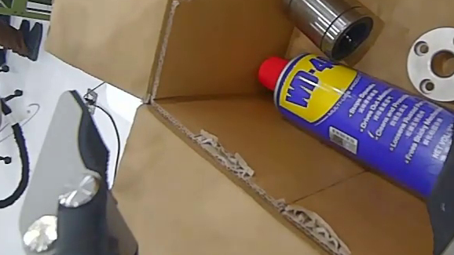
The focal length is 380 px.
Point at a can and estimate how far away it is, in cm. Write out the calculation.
Position in the image: (357, 116)
Endpoints: (337, 149), (369, 76)
Size in the image = sqrt((369 - 337)**2 + (149 - 76)**2) = 80 px
True size ~ 6.2 cm
Depth = focal length * true size / size in the image = 380 * 6.2 / 80 = 29.4 cm
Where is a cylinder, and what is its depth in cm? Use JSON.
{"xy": [329, 21], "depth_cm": 31.2}
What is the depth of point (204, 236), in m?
0.245
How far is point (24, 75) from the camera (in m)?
2.673
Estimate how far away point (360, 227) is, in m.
0.219
